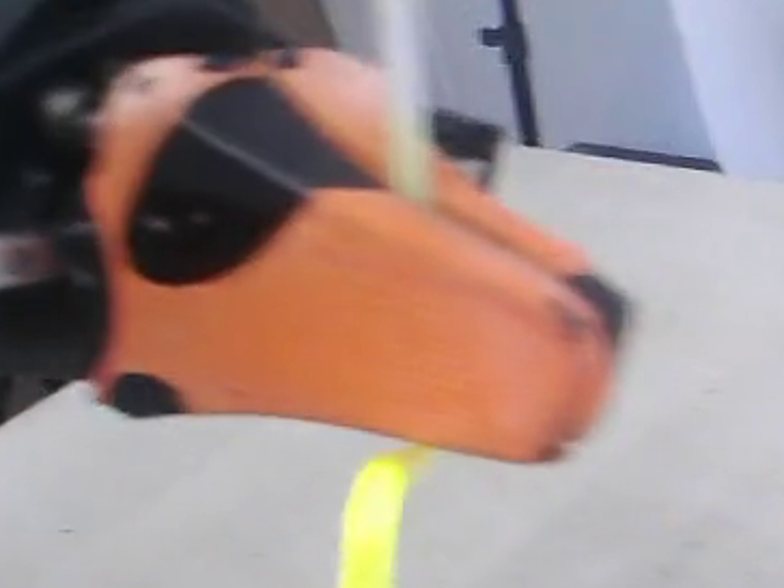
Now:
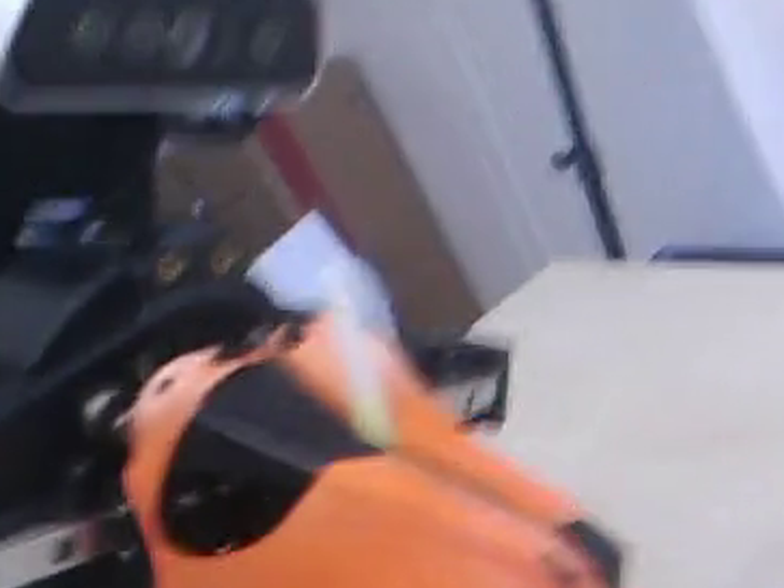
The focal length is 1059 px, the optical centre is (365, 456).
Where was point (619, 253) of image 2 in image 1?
[534, 140]
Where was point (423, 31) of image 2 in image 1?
out of view
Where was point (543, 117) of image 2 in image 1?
out of view
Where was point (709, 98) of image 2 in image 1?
out of view
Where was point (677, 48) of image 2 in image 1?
out of view
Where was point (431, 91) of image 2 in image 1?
out of view
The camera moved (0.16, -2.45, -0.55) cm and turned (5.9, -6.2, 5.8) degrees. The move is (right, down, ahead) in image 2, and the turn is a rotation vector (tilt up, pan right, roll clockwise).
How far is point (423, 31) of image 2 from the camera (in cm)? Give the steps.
Match in image 1: out of view, so can't triangulate
Estimated depth ~ 152.7 cm
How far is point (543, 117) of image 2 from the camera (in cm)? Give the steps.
Match in image 1: out of view, so can't triangulate
Estimated depth ~ 140.4 cm
